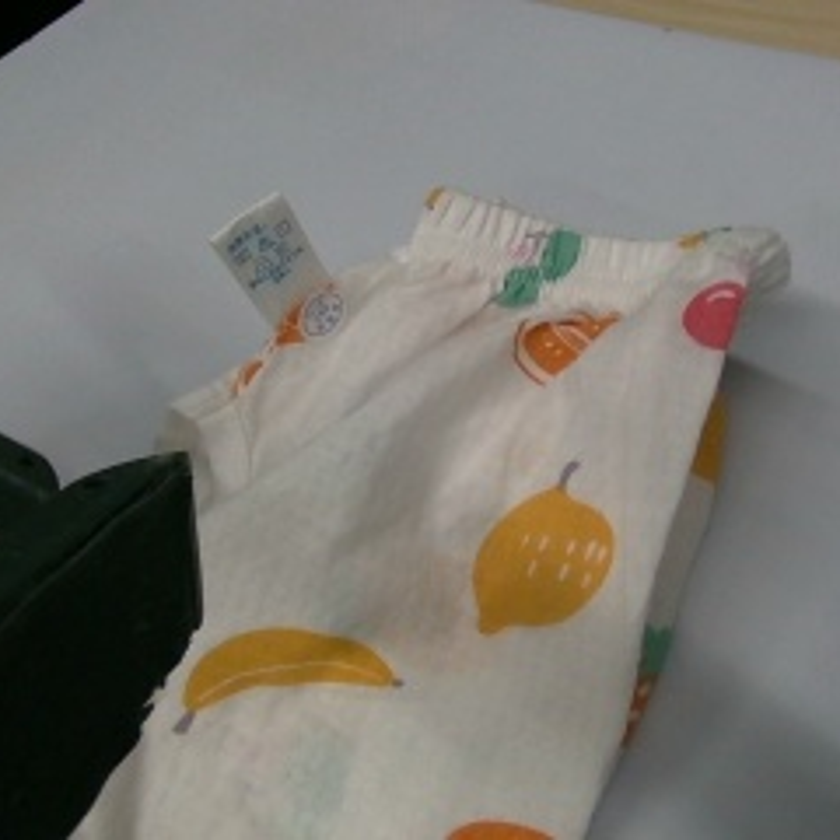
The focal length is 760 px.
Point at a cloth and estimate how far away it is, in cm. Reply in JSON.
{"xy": [505, 544], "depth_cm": 16.1}
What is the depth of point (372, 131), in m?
0.301
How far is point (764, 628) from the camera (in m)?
0.150
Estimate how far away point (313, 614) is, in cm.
15.9
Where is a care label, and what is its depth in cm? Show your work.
Location: (271, 257)
Edge pixels: (244, 216), (301, 300)
Size in the image = sqrt((301 - 244)^2 + (300 - 216)^2) = 102 px
Actual size: about 2.6 cm
Distance = focal length * actual size / size in the image = 760 * 2.6 / 102 = 19.4 cm
